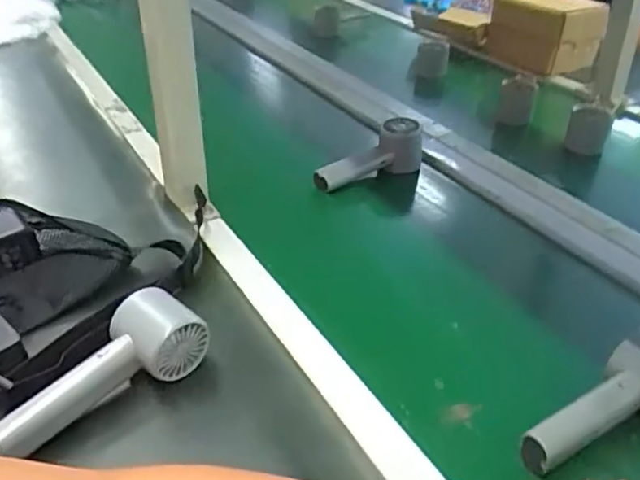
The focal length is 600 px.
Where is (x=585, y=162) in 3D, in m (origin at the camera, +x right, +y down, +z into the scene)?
(0.381, -0.111, 0.845)

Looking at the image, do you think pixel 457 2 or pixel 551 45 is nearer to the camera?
pixel 551 45

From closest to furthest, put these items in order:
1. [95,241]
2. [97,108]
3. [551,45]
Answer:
[95,241]
[97,108]
[551,45]

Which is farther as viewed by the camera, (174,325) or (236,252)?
(236,252)

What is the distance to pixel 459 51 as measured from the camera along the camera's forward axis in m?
1.19

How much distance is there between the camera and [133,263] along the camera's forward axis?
61.7 cm

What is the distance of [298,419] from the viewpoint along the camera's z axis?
17.58 inches

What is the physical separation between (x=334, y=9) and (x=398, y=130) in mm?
722

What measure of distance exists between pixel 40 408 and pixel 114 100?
656mm

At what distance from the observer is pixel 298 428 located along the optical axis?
44.3cm

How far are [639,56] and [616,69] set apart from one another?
303 millimetres

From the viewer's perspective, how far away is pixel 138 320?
18.67 inches

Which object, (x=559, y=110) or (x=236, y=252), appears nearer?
(x=236, y=252)

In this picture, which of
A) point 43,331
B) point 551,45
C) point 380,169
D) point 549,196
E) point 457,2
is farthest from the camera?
point 457,2

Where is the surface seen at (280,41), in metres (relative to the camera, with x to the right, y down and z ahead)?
(-0.087, -0.446, 1.356)

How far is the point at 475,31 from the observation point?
1183 mm

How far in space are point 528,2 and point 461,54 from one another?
0.533 ft

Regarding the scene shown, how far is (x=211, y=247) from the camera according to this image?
652 millimetres

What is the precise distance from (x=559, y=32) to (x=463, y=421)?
879mm

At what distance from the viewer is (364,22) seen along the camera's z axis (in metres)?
1.47

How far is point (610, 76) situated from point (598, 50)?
12.6 centimetres

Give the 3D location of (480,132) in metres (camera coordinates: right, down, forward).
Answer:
(0.271, -0.183, 1.009)

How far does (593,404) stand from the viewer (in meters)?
0.42
